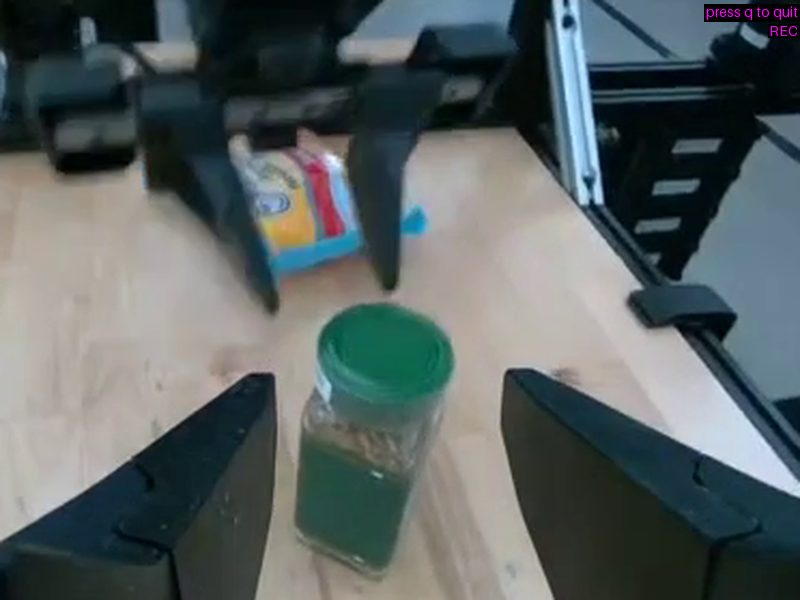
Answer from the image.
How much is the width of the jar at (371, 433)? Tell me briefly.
About 4.2 centimetres.
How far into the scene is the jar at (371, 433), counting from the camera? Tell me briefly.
The camera is 22.3 centimetres from the jar at (371, 433).
